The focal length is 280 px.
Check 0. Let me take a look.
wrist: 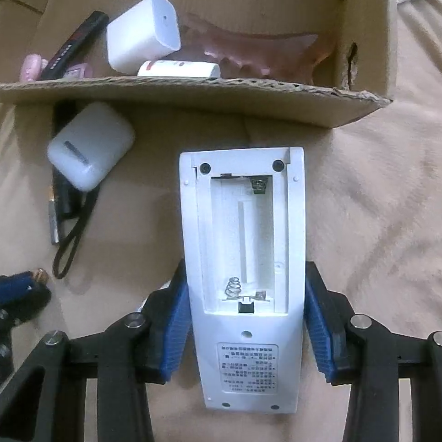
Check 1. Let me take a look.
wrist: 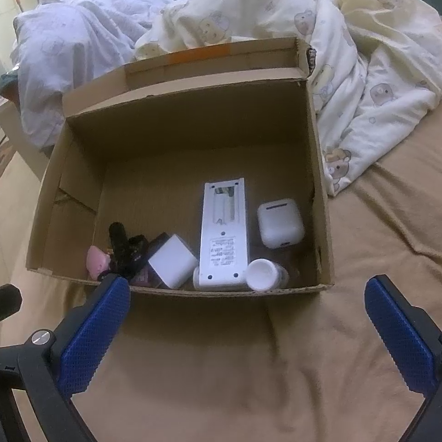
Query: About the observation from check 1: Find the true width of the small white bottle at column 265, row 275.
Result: Approximately 1.3 inches
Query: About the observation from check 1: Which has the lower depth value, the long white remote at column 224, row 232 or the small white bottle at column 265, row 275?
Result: The small white bottle
